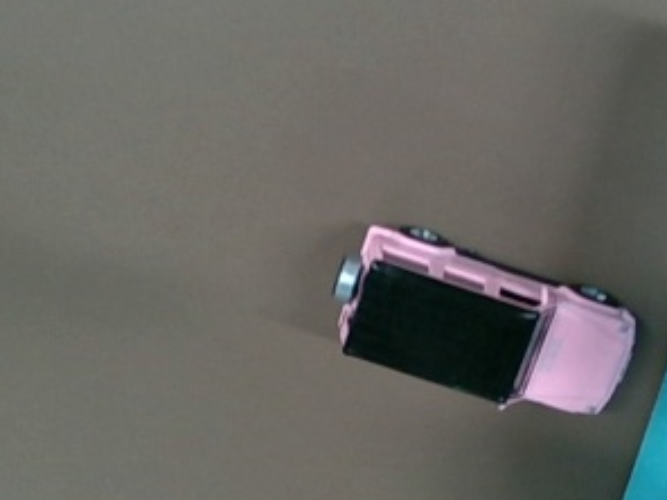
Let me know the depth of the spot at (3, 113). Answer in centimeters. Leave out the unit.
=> 39.1
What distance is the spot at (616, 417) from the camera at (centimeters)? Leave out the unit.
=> 38.3
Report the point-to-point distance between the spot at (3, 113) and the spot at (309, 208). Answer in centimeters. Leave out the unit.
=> 13.5
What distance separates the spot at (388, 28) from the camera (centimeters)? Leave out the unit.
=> 35.8
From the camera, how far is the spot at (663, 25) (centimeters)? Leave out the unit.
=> 34.0
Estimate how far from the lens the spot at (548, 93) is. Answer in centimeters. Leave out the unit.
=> 35.4
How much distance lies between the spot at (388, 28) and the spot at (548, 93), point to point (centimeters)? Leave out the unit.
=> 7.1
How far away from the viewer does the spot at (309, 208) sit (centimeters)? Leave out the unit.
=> 38.1
